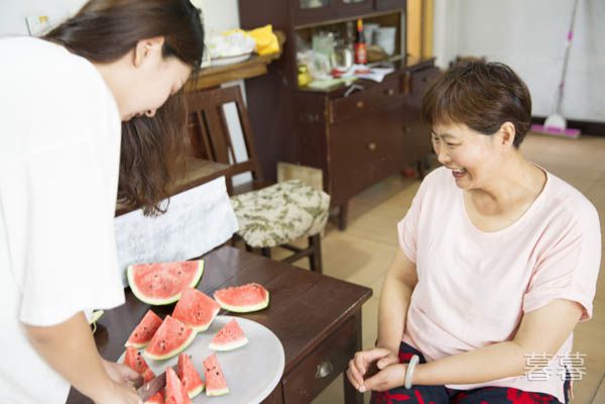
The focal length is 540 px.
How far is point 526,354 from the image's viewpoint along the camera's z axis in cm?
123

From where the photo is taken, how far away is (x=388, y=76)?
3.58m

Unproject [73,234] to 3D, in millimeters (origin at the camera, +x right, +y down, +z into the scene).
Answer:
(-299, 43, 705)

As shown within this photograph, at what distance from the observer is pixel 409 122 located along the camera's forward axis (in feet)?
12.9

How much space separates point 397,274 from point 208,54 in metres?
1.67

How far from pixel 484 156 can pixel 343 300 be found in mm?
493

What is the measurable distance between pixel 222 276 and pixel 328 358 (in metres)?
0.40

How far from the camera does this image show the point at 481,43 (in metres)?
5.43

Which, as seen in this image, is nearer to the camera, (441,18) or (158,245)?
(158,245)

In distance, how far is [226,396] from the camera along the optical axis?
1.03 metres

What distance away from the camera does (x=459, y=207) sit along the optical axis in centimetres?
142

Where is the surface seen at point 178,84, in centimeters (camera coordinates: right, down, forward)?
(-21, -20, 93)

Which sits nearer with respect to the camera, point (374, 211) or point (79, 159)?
point (79, 159)

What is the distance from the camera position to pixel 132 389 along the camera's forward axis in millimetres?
942

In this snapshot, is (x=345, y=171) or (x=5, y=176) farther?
(x=345, y=171)

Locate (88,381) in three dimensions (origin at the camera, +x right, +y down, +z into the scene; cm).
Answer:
(-32, 27, 81)

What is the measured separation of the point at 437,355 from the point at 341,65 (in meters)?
2.67

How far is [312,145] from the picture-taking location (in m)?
3.24

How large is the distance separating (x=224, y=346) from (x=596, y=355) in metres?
1.77

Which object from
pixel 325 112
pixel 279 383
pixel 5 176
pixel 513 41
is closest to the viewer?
pixel 5 176

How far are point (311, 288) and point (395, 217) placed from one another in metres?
2.35

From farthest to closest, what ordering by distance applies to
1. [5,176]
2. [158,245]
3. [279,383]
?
[158,245]
[279,383]
[5,176]

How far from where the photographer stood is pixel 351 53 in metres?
3.73
